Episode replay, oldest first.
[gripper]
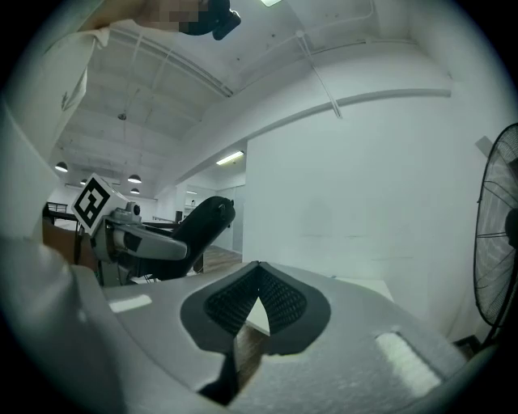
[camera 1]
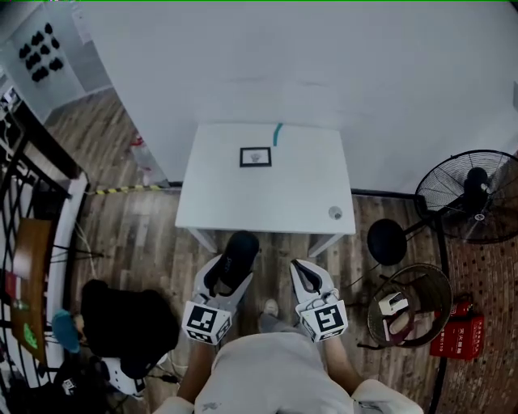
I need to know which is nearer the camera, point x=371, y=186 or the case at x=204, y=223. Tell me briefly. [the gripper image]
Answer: The case at x=204, y=223, by the look of it.
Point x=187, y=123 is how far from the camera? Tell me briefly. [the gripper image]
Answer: 94 inches, roughly.
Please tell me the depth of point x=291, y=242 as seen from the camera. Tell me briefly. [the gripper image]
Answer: Approximately 34 inches.
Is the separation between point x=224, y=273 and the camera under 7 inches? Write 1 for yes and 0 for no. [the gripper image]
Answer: 1
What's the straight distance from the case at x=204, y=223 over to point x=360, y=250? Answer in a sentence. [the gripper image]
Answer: It comes to 33 inches.
